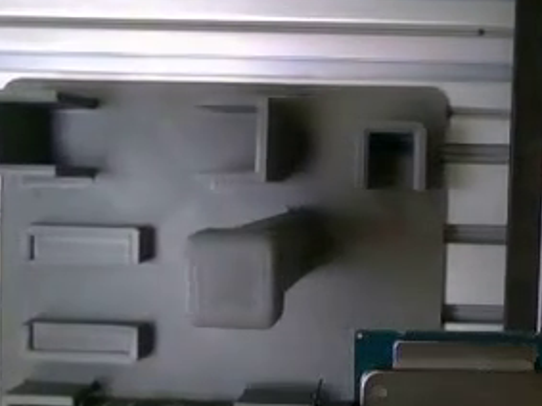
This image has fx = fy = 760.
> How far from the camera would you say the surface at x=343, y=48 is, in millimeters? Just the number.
369
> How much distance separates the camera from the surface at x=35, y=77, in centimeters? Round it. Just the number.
40
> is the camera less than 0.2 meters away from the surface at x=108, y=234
No
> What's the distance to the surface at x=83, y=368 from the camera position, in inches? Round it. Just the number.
16
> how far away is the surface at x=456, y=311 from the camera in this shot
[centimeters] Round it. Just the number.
36
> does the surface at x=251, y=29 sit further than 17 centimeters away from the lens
Yes
